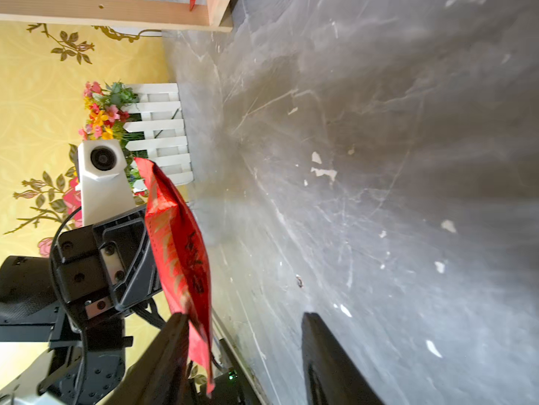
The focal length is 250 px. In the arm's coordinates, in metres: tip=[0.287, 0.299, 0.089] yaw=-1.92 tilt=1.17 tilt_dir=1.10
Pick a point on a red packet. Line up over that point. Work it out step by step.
Red packet: at (194, 301)
Going straight down, the gripper lands at: (397, 266)
Error right in the picture ≈ -0.013 m
Error up in the picture ≈ 0.004 m
Picture right, in the arm's axes = (cos(yaw), sin(yaw)) = (cos(-1.92), sin(-1.92)) = (-0.342, -0.940)
Picture up, in the arm's axes = (-sin(yaw), cos(yaw)) = (0.940, -0.342)
Move = error right × picture right + error up × picture up = -0.013 × (-0.342, -0.940) + 0.004 × (0.940, -0.342) = (0.008, 0.011) m
Goal = tip + move = (0.287, 0.299) + (0.008, 0.011) = (0.295, 0.310) m
Length of the move = √(0.008² + 0.011²) = 0.014 m
Lined up before moving (within 0.02 m)? 0.014 < 0.02, so yes
